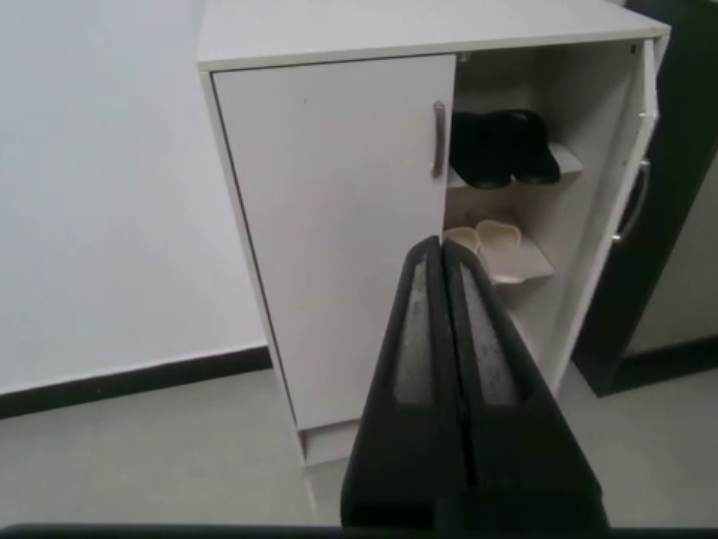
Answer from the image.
Query: Which object lies further away from the lens, the spot at (x=255, y=81) or the black slippers at (x=500, y=142)? Reply in plain English.
Result: the black slippers at (x=500, y=142)
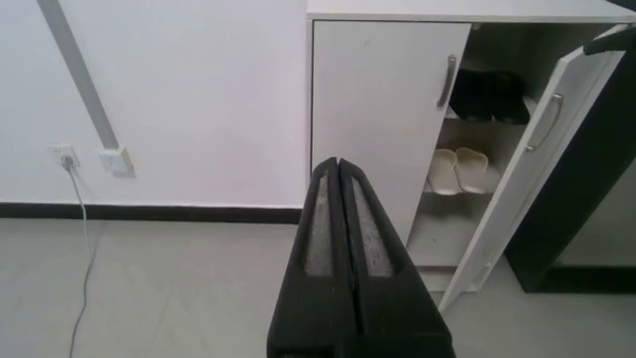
Query: Which object lies further away from the lens, the black slippers at (x=489, y=96) or the white slippers at (x=458, y=171)? Reply in plain English.
Result: the white slippers
